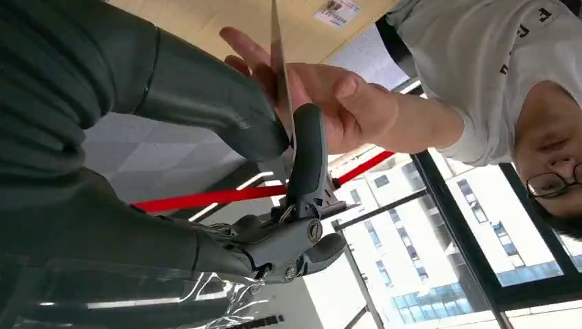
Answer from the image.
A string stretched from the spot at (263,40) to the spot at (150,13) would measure 0.18 m.
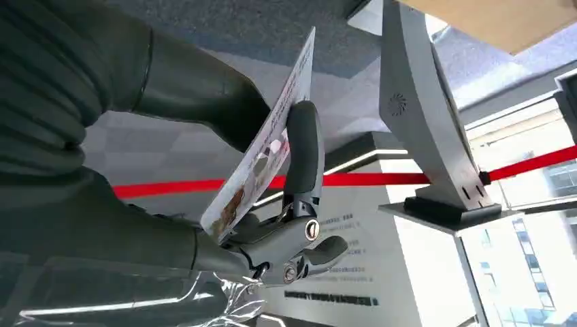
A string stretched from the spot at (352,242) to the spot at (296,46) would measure 2.55 m.
